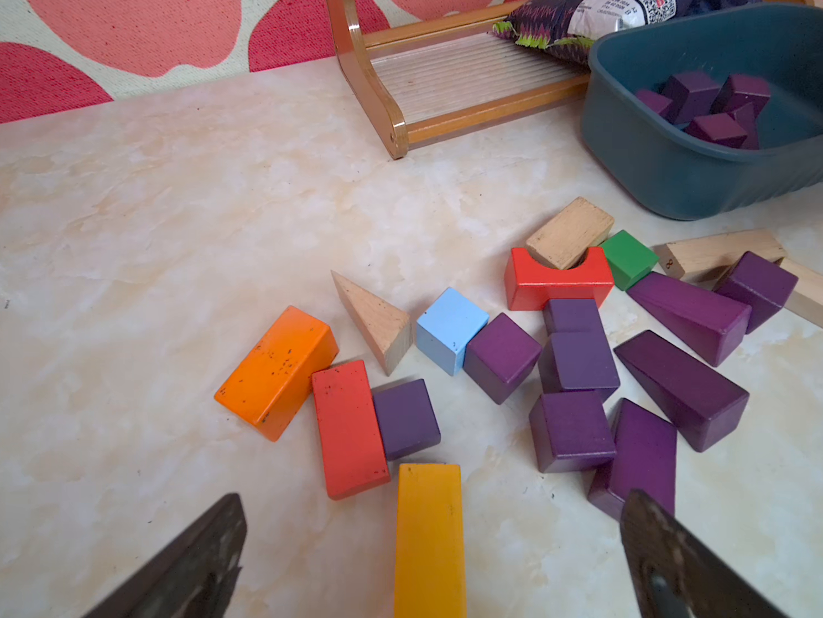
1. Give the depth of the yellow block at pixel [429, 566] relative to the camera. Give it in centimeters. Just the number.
15.4
